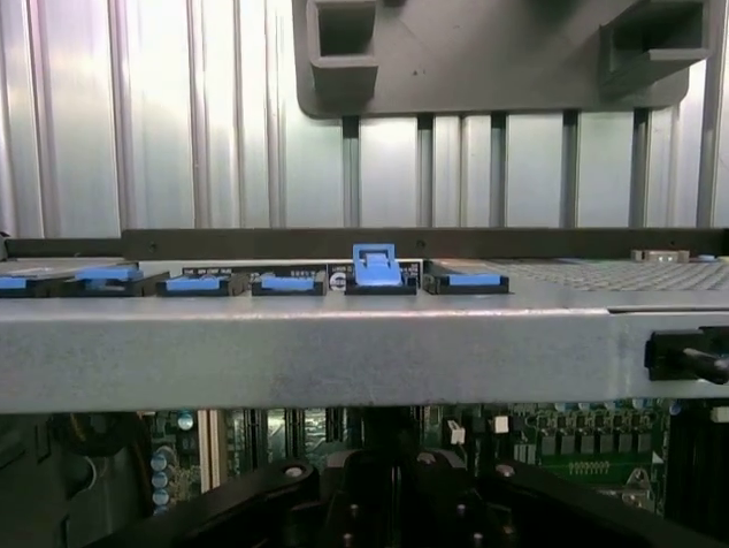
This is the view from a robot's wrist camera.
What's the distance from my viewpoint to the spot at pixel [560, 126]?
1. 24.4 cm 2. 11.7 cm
1
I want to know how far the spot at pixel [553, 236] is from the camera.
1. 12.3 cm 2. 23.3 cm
2
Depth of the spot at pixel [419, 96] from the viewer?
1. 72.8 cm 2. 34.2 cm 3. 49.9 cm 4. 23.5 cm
4
